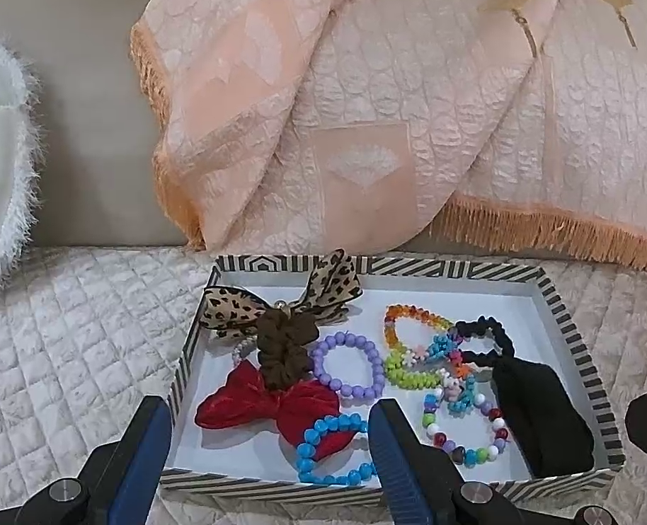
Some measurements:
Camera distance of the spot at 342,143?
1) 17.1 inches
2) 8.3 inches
1
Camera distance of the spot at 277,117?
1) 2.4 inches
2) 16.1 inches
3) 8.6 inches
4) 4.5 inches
2
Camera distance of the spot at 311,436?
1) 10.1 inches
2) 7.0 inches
1
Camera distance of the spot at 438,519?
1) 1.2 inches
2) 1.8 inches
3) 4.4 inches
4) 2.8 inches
4
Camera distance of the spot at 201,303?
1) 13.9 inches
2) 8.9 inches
1
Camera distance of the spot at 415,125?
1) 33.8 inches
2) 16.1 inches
2
